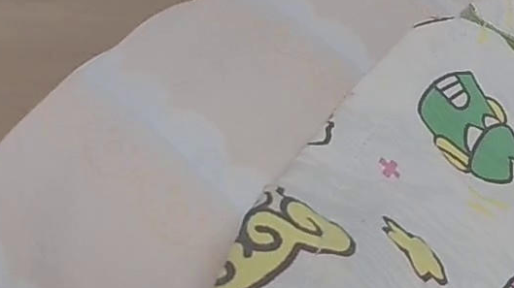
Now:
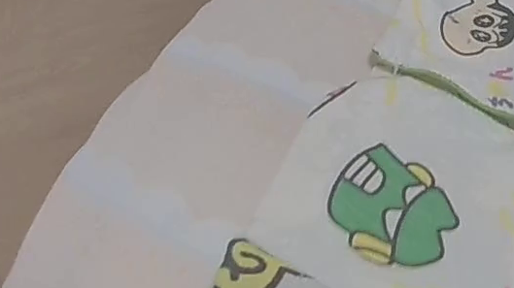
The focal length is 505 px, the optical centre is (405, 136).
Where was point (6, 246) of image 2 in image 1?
out of view
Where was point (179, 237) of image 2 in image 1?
[205, 176]
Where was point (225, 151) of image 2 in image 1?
[276, 100]
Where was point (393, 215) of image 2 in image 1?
moved
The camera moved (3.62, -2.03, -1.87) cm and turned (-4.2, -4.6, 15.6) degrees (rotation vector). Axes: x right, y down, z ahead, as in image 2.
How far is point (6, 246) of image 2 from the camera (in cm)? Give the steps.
In image 1: out of view, so can't triangulate
Depth ≈ 52.0 cm
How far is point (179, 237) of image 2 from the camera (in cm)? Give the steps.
In image 1: (205, 176)
Lens distortion: too large to triangulate
Depth ≈ 16.8 cm
